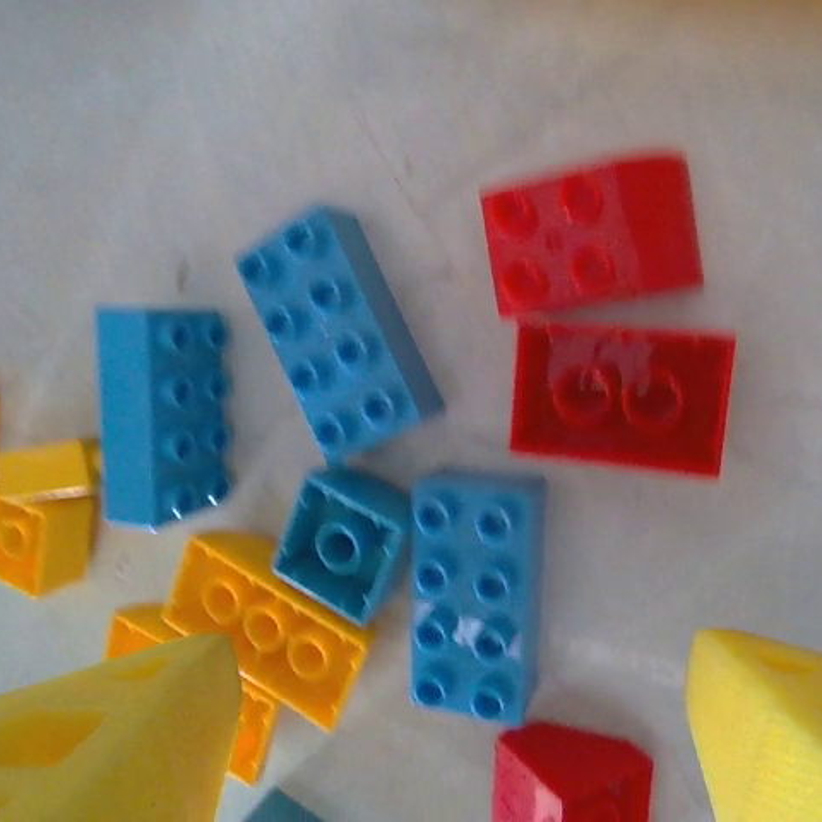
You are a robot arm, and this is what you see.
### To tow the red plastic studded brick seen at (634, 398) further from the centre of the photo, which side of it should the rope be tied to, right or left?
right

### Would a leftward sideways sweep of the gripper, in the camera's view, be the direction that could clip the red plastic studded brick seen at (634, 398)?
no

